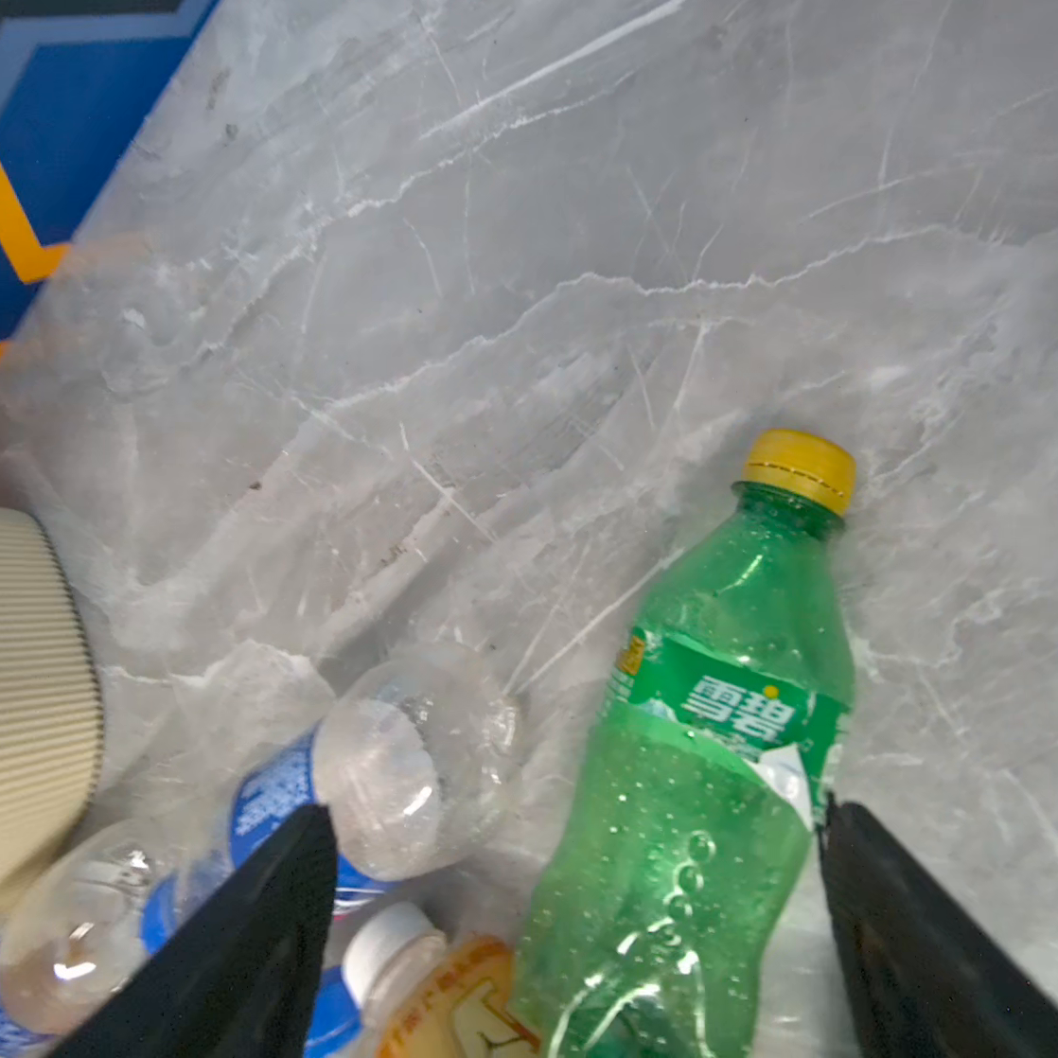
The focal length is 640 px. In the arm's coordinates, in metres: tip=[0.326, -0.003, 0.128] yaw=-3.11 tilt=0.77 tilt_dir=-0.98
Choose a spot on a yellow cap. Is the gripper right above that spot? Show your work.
Yellow cap: pixel (801, 470)
Spot straight below the gripper: (692, 742)
Gap right in the image ~ 0.023 m
Gap up in the image ~ 0.064 m
Image right, in the arm's axes = (cos(yaw), sin(yaw)) = (cos(-3.11), sin(-3.11)) = (-1.000, -0.032)
Image up, in the arm's axes = (-sin(yaw), cos(yaw)) = (0.032, -1.000)
Move = gap right * image right + gap up * image up = 0.023 * (-1.000, -0.032) + 0.064 * (0.032, -1.000) = (-0.021, -0.065) m
New position = tip + move = (0.326, -0.003) + (-0.021, -0.065) = (0.305, -0.068) m
Length of the move = sqrt((-0.021)**2 + (-0.065)**2) = 0.068 m
Lined up (within 0.02 m)? 0.068 >= 0.02, so no
